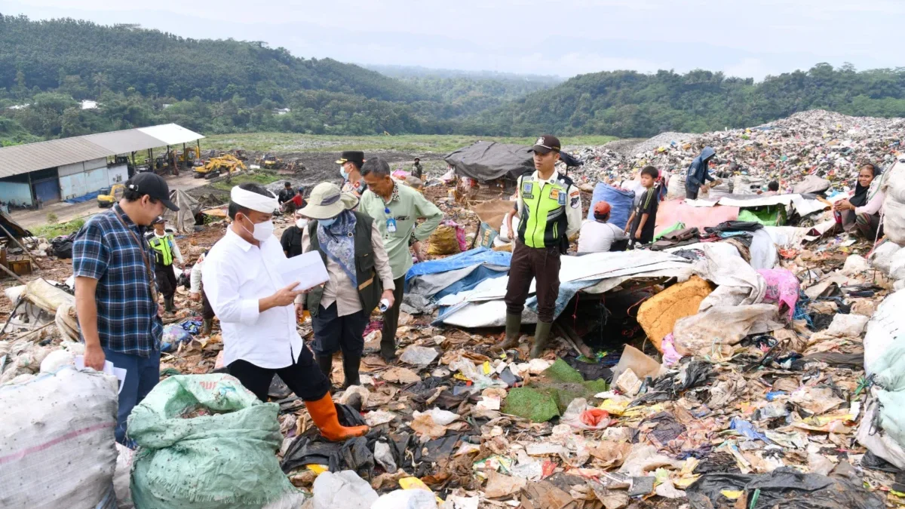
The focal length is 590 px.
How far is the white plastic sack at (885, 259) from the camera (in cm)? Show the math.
Edges: (896, 243), (880, 270)
Actual size ~ 25.4 cm
Size in pixels = sqrt((896 - 880)**2 + (270 - 243)**2) = 31 px
Depth = focal length * actual size / size in pixels = 590 * 25.4 / 31 = 483.4 cm
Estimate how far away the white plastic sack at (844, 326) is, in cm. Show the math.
Edges: (829, 324), (865, 326)
Actual size ~ 24.5 cm
Size in pixels = sqrt((865 - 829)**2 + (326 - 324)**2) = 36 px
Depth = focal length * actual size / size in pixels = 590 * 24.5 / 36 = 401.5 cm
